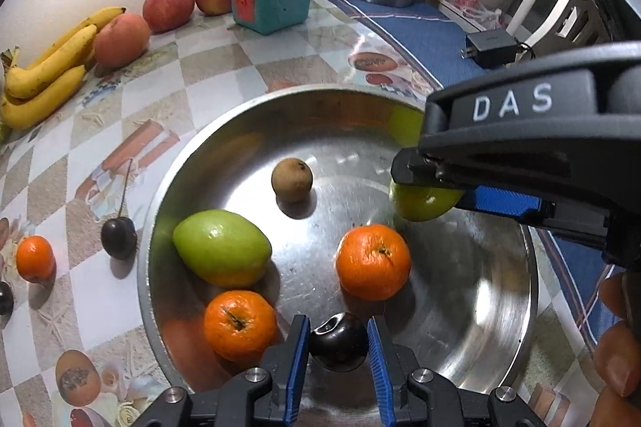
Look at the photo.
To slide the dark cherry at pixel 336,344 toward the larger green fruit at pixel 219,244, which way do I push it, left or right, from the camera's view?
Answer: left
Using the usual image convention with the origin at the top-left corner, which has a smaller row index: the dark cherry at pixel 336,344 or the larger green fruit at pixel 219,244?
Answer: the larger green fruit
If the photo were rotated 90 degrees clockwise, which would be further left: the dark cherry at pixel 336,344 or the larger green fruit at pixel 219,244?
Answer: the dark cherry
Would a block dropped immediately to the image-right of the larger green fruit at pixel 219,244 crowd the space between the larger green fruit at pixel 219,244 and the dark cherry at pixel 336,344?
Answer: yes
